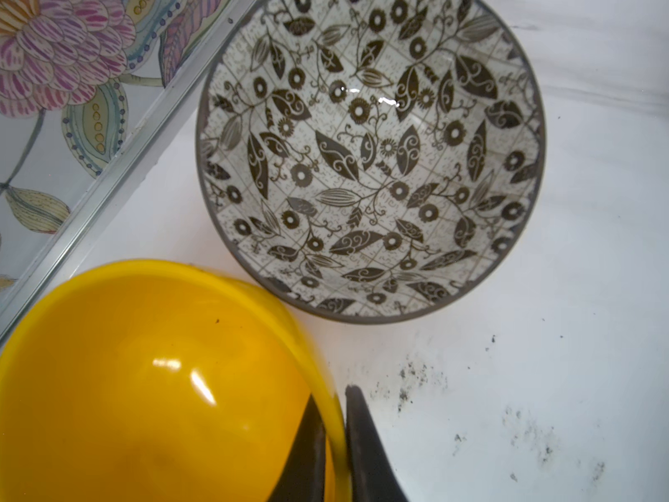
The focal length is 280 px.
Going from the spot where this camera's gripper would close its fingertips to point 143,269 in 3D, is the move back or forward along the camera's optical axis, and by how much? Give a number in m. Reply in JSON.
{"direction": "back", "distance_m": 0.019}

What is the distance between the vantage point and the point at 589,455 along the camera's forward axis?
0.139 m

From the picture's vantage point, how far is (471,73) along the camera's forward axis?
0.105 meters

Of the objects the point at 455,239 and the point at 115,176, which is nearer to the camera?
the point at 455,239

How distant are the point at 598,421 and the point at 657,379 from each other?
0.035 meters

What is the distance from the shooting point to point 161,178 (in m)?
0.157

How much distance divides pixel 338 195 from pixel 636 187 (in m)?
0.156

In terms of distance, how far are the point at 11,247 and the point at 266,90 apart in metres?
0.210

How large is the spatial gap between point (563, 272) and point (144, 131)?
286 mm

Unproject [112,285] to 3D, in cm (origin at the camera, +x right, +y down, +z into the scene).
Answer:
(-6.7, 1.0, 8.6)

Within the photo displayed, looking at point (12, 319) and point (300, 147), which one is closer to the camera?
point (300, 147)

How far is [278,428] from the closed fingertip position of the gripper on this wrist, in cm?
4.1

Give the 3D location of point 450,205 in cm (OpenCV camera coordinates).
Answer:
(4.9, -1.8, 12.0)

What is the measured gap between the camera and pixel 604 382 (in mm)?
140

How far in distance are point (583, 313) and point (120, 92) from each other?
0.303 meters

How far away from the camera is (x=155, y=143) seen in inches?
8.27

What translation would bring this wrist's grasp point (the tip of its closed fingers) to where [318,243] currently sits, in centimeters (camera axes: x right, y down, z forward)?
(-0.7, -5.2, 3.9)

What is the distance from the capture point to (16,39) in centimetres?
13.5

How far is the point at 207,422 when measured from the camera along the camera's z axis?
0.126 meters

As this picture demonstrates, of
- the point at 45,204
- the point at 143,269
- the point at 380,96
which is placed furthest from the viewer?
the point at 45,204

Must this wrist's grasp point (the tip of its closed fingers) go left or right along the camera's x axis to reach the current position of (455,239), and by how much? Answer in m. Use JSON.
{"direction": "right", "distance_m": 0.048}

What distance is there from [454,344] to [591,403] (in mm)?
70

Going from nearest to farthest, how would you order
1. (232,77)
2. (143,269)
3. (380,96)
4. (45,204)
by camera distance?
(143,269), (232,77), (380,96), (45,204)

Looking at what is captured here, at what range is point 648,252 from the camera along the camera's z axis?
0.469 feet

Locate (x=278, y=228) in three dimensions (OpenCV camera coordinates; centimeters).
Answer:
(-2.5, -1.0, 12.7)

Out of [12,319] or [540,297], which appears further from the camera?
[12,319]

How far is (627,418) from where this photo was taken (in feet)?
0.455
